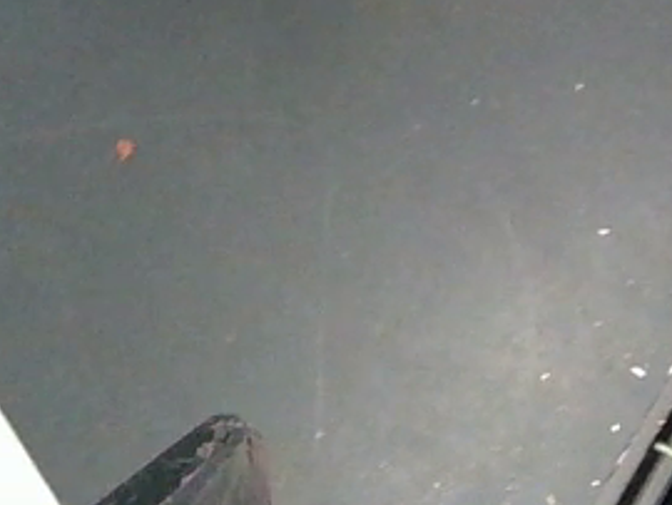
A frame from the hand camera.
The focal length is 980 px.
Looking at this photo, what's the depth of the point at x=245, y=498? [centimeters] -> I'd say 9.3 centimeters.
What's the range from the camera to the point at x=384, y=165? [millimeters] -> That's 399 millimeters.
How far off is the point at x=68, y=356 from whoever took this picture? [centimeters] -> 36.7 centimeters, roughly.
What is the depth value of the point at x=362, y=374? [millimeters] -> I'd estimate 391 millimeters.
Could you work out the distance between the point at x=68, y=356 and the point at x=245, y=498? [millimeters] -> About 286 millimeters.
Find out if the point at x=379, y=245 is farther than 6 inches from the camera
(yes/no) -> Yes
